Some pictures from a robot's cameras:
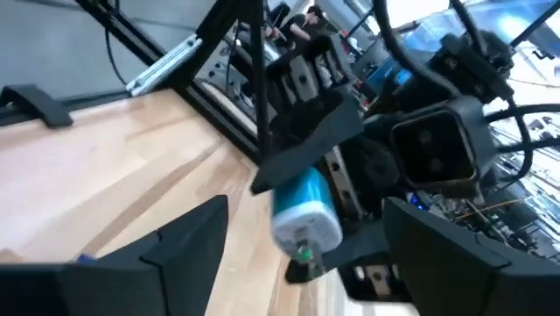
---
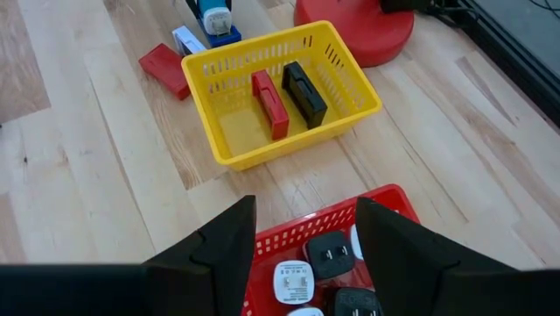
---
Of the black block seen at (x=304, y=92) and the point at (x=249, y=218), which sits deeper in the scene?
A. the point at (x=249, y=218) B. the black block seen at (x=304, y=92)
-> B.
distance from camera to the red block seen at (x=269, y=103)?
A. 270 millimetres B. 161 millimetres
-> A.
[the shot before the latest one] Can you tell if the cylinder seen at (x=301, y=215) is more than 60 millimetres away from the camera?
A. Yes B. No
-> A.
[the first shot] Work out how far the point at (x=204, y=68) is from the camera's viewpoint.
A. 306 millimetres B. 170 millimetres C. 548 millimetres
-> C.
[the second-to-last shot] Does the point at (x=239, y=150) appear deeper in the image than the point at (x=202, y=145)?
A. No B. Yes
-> B.
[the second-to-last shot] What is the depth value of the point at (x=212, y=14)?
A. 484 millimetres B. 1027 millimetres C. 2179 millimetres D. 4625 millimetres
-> A.
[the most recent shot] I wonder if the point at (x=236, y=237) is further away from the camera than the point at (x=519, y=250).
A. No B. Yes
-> A.
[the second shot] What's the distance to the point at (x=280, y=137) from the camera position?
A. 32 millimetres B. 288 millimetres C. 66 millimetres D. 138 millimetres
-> B.
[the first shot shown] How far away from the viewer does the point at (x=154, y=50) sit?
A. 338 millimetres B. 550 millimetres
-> B.
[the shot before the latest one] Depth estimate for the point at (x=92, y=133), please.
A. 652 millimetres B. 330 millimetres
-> B.
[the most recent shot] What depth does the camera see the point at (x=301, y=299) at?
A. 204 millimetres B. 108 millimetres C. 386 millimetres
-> A.
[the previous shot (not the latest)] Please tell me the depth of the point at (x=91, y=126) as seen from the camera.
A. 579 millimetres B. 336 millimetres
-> B.
